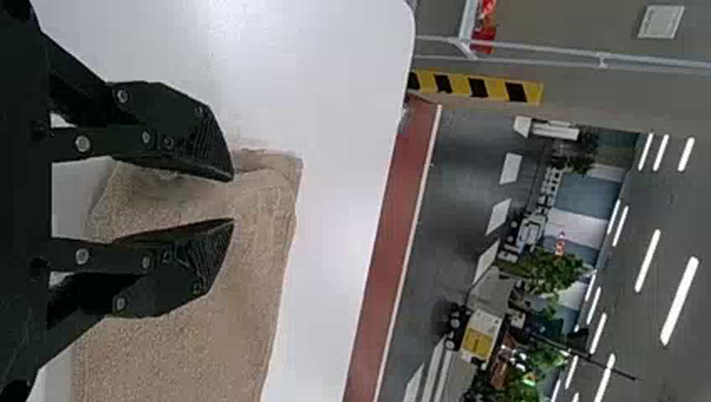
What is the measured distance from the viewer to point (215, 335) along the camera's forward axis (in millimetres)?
288

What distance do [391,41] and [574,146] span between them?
1471.6 cm

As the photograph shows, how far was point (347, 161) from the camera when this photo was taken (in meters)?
0.40

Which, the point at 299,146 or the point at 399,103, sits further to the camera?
the point at 399,103

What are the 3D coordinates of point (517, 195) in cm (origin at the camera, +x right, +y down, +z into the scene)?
(382.6, -10.2, 857.5)

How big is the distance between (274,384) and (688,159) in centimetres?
852.1

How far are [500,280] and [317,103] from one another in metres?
9.11

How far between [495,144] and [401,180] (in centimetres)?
307.3

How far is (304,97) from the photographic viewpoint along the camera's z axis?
0.32 m

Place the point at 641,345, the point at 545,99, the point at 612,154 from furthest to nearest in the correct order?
the point at 612,154 → the point at 641,345 → the point at 545,99

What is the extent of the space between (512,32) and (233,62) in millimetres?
1857

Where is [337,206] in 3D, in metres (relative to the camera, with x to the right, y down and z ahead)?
(-0.020, 0.008, 0.411)

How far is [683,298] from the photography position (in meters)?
4.75

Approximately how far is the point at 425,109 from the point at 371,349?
1.99 meters

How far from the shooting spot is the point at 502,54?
5.685 feet

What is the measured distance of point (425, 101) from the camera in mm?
2668

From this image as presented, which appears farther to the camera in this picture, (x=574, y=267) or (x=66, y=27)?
(x=574, y=267)

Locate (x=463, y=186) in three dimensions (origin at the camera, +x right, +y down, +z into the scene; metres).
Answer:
(1.260, -0.148, 4.241)

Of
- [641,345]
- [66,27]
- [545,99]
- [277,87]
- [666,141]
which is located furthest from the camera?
[666,141]

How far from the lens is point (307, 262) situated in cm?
38.9

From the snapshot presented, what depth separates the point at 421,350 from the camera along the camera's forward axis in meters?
4.48

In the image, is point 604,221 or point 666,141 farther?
point 604,221

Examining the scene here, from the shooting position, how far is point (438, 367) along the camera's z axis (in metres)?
5.64
